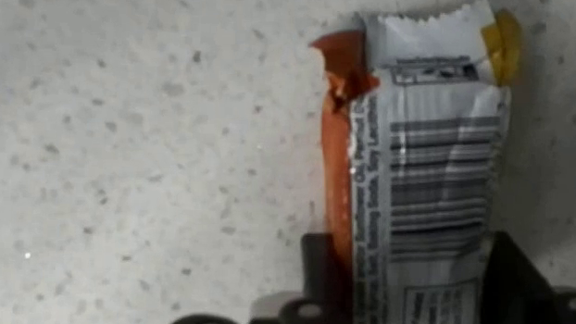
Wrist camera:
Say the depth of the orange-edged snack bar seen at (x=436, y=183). Approx. 5.8 inches
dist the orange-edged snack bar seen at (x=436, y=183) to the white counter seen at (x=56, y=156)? Approx. 3.4 inches
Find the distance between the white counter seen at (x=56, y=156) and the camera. Approx. 6.2 inches
